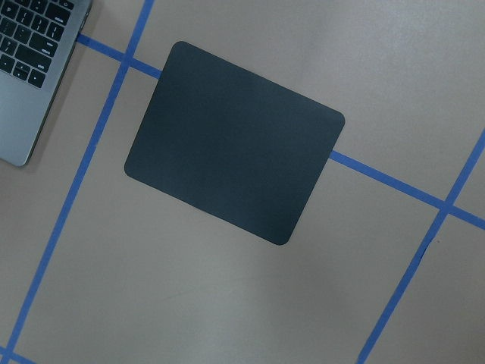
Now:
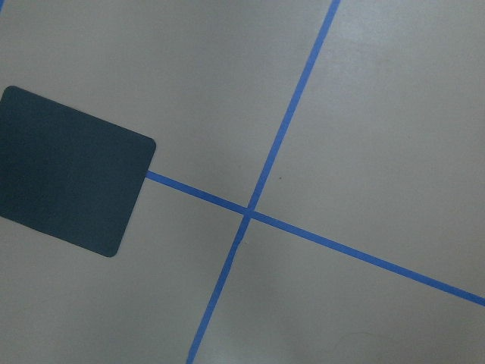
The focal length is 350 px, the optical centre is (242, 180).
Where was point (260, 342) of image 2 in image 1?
[441, 352]
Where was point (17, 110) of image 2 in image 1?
[186, 72]
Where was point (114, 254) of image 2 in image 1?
[284, 243]
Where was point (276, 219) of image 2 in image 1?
[477, 216]
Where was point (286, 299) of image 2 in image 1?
[478, 308]
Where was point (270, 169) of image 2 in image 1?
[478, 157]
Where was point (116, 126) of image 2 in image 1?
[299, 96]
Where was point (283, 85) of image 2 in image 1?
out of view
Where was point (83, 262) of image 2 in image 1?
[248, 250]
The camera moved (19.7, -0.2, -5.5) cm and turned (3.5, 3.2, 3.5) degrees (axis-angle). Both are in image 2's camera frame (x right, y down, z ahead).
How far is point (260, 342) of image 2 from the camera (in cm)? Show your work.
Same point in image 1: (441, 352)
Lens distortion: small
Without the rotation = (441, 352) rotated by (-3.5, -3.2, -3.5) degrees = (432, 361)
Shift in x = 432 - 260 = 172 px
Pixels from centre = 432 - 242 = 190 px
Depth = (focal length * move right - pixels from centre * move ahead) / shift = (350 * 19.7 - 190 * (-5.5)) / 172 = (6895 - (-1045)) / 172 = 7940 / 172 = 46.2 cm
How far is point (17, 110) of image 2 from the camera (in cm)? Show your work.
Same point in image 1: (186, 72)
Lens distortion: small
Without the rotation = (186, 72) rotated by (-3.5, -3.2, -3.5) degrees = (161, 98)
Shift in x = 161 - 17 = 144 px
Pixels from centre = 161 - 242 = -81 px
Depth = (focal length * move right - pixels from centre * move ahead) / shift = (350 * 19.7 - (-81) * (-5.5)) / 144 = (6895 - 445.5) / 144 = 6449.5 / 144 = 44.8 cm
